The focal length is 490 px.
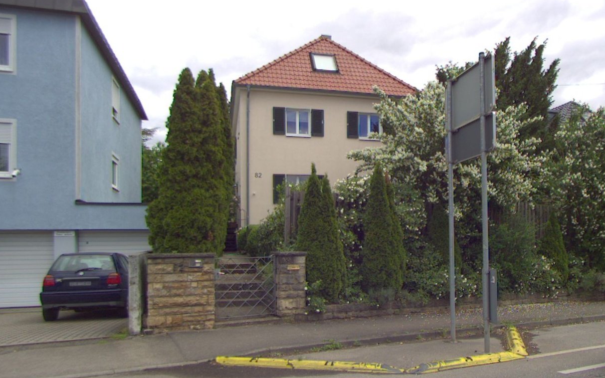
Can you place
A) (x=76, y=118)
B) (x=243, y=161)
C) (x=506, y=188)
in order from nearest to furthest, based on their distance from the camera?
(x=506, y=188) → (x=76, y=118) → (x=243, y=161)

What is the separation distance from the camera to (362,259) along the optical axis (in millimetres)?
10093

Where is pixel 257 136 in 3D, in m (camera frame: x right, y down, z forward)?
(-1.96, -2.19, 22.38)

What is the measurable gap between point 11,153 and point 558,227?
1512 centimetres

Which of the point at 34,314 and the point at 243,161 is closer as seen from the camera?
the point at 34,314

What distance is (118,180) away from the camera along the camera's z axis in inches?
805

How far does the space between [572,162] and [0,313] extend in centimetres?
1448

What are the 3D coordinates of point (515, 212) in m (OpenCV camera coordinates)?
(5.26, 0.55, 11.67)

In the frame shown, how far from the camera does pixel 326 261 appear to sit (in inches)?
372

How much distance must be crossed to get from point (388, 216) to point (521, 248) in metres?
3.71

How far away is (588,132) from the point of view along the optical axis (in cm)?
1404

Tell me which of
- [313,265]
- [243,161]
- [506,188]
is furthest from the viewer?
[243,161]

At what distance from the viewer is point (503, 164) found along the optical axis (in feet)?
36.7

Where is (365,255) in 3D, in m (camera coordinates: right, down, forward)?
(1.32, 1.33, 10.06)

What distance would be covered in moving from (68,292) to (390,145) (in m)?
8.24

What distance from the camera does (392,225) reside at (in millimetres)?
10265

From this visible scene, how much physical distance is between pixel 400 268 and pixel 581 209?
612 cm

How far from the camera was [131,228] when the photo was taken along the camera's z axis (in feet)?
49.1

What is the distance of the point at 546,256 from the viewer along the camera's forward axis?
484 inches

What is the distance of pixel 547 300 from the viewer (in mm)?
10704

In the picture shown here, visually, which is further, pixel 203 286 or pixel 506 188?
pixel 506 188

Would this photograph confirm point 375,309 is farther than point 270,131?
No

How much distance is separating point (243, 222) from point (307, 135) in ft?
21.5
